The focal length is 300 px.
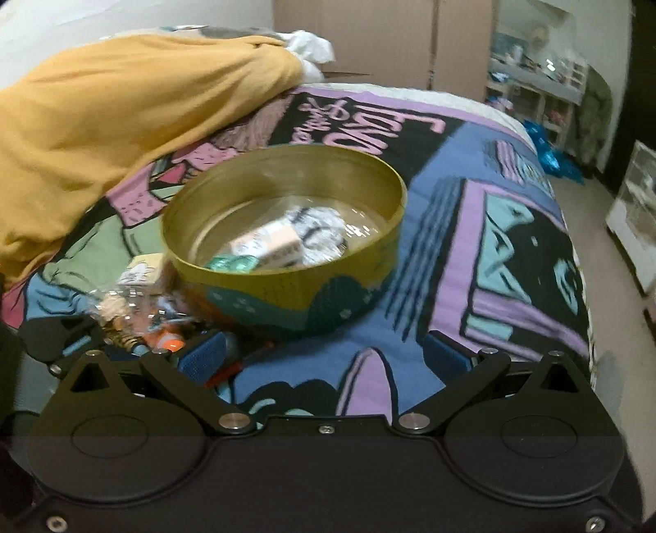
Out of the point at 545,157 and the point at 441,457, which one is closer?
the point at 441,457

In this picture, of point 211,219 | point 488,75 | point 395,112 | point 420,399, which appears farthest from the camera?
point 488,75

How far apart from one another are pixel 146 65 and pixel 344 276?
24.73 inches

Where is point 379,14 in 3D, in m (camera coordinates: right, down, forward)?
(0.360, -1.657, 1.567)

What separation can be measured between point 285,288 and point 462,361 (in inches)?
6.49

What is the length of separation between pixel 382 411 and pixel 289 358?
0.096 meters

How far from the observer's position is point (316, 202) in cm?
42.8

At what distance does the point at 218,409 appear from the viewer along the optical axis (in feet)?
0.198

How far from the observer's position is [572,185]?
1.722 metres

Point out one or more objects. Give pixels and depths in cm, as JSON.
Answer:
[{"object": "round tin bowl", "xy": [283, 229], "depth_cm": 33.6}, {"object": "crumpled white-and-black wrapper", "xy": [315, 233], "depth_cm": 36.5}, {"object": "bright patterned bedspread", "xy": [471, 229], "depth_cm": 37.8}, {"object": "pale printed box", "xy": [267, 248], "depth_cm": 31.8}]

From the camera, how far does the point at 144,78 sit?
1.533ft

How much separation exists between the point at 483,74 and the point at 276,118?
173.0 centimetres

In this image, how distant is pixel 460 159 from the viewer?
523 mm

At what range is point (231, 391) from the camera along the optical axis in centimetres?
24.1

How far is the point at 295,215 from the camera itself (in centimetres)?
40.1

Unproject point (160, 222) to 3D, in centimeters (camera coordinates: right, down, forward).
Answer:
(-17.9, -3.9, 29.7)

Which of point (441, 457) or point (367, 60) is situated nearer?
point (441, 457)

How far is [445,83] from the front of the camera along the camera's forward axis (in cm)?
173.4
